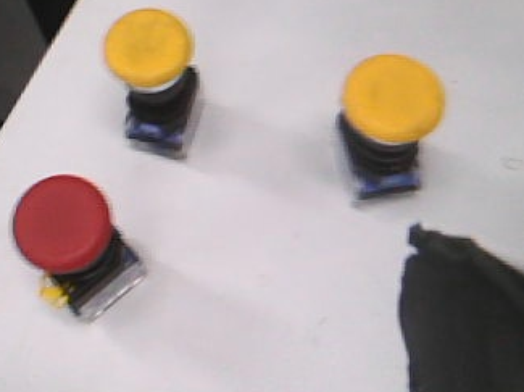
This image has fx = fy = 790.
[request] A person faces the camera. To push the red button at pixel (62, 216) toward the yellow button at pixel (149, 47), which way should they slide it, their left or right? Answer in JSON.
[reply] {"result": "left"}
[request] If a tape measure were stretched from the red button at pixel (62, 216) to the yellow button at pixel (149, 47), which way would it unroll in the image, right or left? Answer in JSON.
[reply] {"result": "right"}
